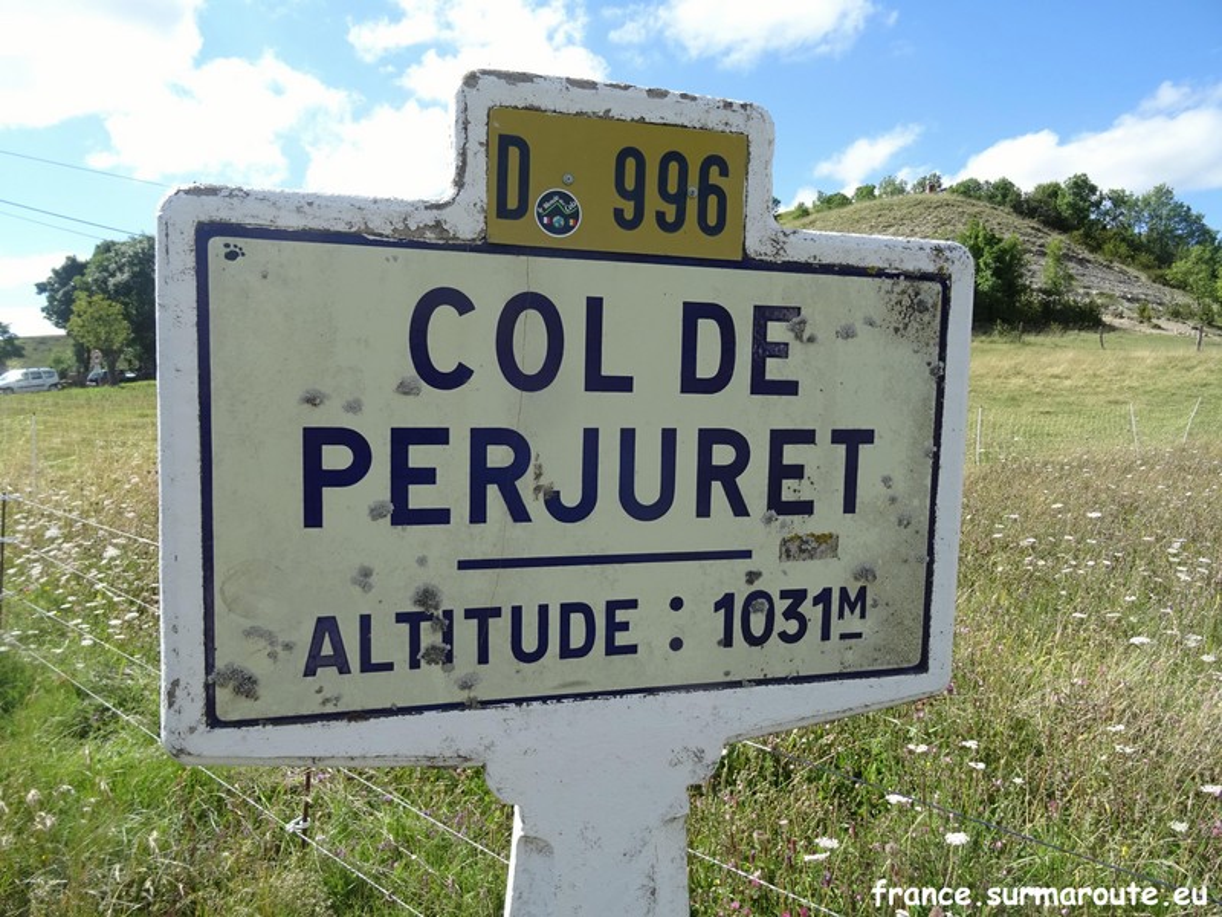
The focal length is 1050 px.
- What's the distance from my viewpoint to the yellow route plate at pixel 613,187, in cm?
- Maybe 127.6 cm.
